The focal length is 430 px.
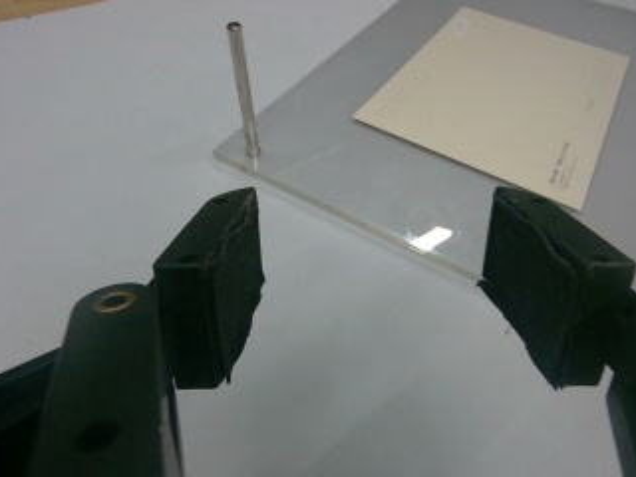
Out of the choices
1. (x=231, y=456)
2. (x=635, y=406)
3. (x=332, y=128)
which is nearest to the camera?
(x=635, y=406)

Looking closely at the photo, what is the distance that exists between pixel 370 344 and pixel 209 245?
96 mm

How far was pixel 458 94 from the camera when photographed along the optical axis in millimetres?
263

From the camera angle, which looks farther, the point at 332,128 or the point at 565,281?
the point at 332,128

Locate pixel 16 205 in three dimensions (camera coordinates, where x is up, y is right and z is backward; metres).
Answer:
(0.014, -0.132, -0.197)

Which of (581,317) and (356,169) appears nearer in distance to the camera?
(581,317)

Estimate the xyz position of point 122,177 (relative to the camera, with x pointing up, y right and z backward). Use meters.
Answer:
(0.029, -0.092, -0.210)

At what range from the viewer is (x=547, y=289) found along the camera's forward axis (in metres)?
0.079

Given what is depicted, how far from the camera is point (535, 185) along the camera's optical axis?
0.213 meters

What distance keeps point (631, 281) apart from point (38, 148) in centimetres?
25.1

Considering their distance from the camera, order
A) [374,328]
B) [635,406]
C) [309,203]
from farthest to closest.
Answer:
[309,203] → [374,328] → [635,406]

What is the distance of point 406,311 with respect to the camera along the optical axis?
0.167 meters

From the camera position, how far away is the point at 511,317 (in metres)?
0.091

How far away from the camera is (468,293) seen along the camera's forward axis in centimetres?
17.3

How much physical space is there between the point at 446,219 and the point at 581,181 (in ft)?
0.272

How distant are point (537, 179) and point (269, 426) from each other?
0.578 feet

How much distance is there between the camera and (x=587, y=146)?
235 millimetres

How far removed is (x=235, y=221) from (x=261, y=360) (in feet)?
0.261

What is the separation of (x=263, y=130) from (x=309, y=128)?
25 mm

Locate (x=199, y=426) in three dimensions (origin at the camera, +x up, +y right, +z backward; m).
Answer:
(-0.060, -0.038, -0.140)

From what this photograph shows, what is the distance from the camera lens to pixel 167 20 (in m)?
0.312

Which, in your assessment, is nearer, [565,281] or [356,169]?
[565,281]

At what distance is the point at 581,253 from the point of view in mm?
72
